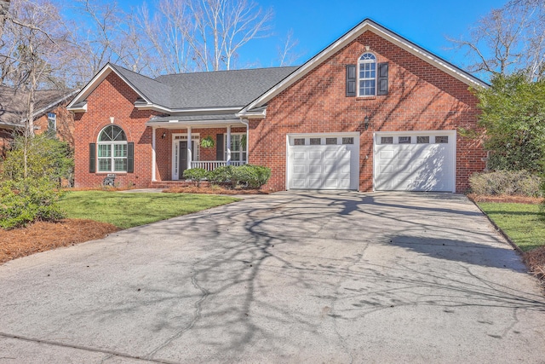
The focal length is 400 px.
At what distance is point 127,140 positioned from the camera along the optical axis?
20.7 metres

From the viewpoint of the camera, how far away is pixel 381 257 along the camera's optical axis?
18.3 ft

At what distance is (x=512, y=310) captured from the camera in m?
3.65

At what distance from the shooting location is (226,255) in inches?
226

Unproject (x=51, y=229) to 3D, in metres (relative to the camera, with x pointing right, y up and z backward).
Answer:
(-3.94, -0.85, -7.07)

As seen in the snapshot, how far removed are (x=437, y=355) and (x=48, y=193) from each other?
7.16 meters

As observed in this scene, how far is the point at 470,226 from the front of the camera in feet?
26.2

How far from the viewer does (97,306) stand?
12.6 feet

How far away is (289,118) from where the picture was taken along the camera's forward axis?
1734 cm

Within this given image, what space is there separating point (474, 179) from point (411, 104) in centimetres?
402

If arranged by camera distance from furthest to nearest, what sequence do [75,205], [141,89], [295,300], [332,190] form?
[141,89] → [332,190] → [75,205] → [295,300]

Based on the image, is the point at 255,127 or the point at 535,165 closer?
the point at 535,165

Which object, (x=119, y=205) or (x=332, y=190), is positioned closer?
(x=119, y=205)

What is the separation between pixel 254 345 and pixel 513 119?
1275cm

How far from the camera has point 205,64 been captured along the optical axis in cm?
3856

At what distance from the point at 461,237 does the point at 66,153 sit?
2227 centimetres

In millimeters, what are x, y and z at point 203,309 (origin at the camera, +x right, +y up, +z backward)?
(-652, -1193, -3730)

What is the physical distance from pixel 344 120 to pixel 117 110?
1185 centimetres

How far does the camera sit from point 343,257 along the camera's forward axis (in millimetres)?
5602

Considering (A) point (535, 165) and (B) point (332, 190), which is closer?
(A) point (535, 165)

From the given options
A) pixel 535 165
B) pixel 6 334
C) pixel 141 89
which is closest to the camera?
pixel 6 334

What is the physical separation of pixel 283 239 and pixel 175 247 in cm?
179

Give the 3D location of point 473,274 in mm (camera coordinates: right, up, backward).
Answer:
(2438, -1118, -4824)
